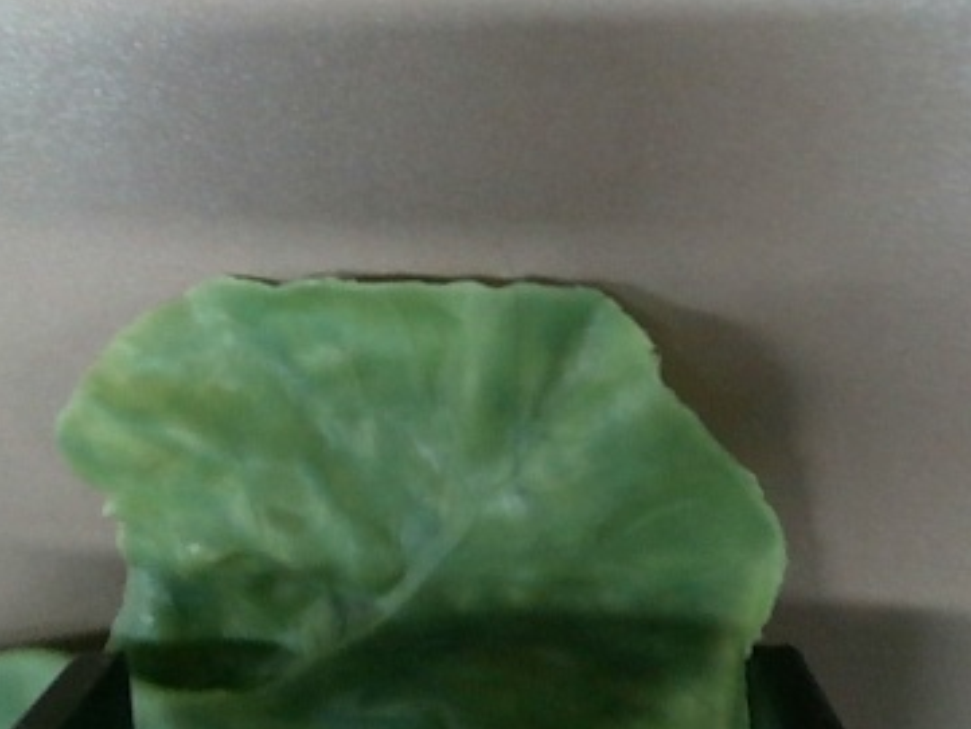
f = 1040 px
offset from gripper axis to the leaf (inches): left by 0.1, then up by 0.4
camera-to-leaf distance (inches): 6.2
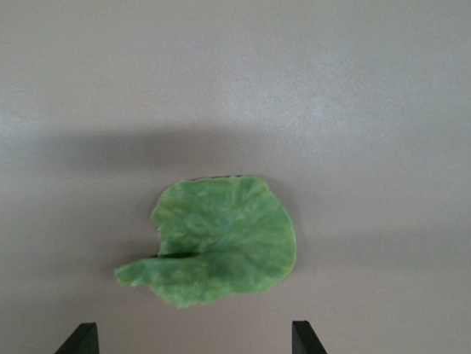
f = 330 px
offset from gripper axis to the lettuce (inches): right by 0.5, then up by 0.7
camera-to-lettuce distance (inches): 10.6
